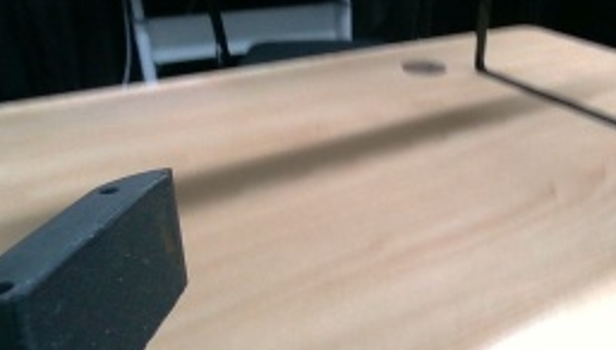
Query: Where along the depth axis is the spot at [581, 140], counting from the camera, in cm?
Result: The spot at [581, 140] sits about 40.8 cm away.
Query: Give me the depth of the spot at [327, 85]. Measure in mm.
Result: About 543 mm from the camera.
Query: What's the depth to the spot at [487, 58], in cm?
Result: The depth is 61.1 cm.
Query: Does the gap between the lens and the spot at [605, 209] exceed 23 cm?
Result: yep
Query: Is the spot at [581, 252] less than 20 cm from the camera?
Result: nope
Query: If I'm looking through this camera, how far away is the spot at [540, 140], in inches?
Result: 16.2 in from the camera.
